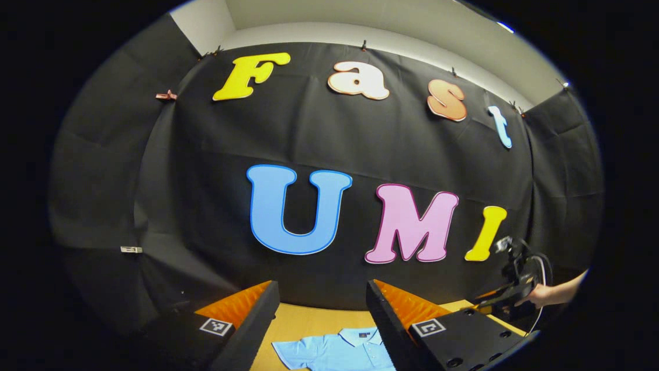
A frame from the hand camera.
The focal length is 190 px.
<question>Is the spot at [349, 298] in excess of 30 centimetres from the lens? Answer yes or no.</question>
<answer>Yes</answer>
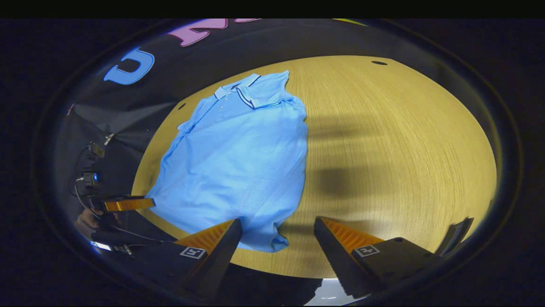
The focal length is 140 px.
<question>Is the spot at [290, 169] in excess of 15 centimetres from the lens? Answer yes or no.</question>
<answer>Yes</answer>
